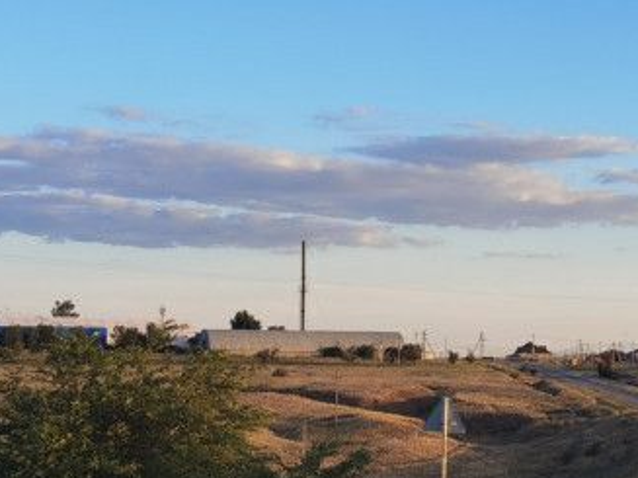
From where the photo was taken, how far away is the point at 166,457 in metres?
31.0

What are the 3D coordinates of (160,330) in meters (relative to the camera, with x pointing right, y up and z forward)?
(-3.10, -1.84, 33.45)

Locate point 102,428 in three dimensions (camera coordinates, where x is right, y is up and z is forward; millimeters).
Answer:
(-3947, -3519, 31118)

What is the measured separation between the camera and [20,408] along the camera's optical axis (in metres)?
30.9

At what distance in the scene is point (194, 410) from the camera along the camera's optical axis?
103ft

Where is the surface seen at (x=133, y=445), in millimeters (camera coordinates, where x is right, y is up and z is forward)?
(-3399, -3872, 31250)

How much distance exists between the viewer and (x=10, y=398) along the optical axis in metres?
31.2

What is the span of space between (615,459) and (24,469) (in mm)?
51392

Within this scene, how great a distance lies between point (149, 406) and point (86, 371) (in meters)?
1.34

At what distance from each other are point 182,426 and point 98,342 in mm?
2757

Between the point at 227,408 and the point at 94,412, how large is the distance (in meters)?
2.68

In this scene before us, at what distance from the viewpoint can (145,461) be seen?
31036 millimetres

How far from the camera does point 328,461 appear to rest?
262 ft

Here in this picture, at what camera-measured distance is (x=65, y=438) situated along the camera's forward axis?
29.9 meters

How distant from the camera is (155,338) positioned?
107ft

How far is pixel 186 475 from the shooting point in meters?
30.8
